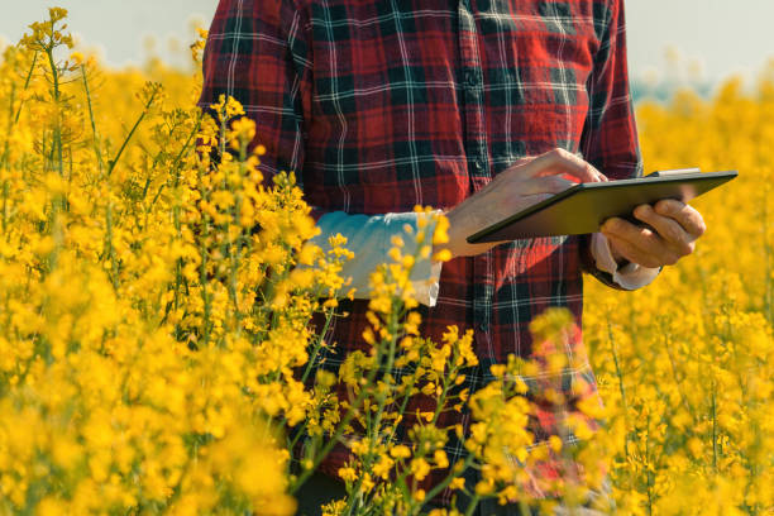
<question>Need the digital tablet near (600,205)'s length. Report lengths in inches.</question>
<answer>9.4 inches</answer>
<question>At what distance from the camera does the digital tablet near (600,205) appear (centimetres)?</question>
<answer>108.3 centimetres</answer>
